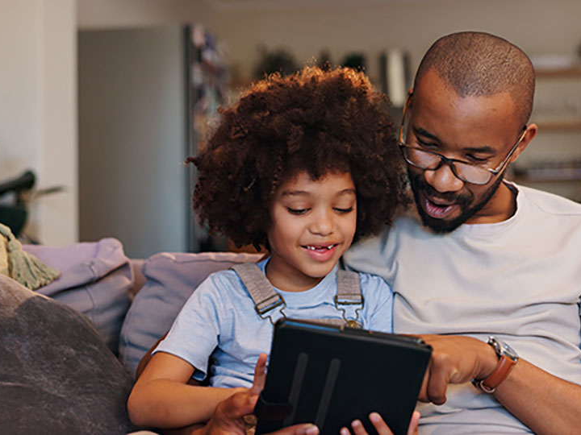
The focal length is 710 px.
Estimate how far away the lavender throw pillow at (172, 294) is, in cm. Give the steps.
Opposite edges: (132, 373), (261, 254)
Actual size ≈ 39.5 cm
Size in the image = sqrt((261 - 132)^2 + (373 - 254)^2) = 176 px
Depth = focal length * actual size / size in the image = 710 * 39.5 / 176 = 159.3 cm
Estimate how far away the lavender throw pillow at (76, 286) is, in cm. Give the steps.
Opposite edges: (113, 238), (113, 352)
Actual size ≈ 26.2 cm
Size in the image = 352 - 238 = 114 px
Depth = focal length * actual size / size in the image = 710 * 26.2 / 114 = 163.2 cm
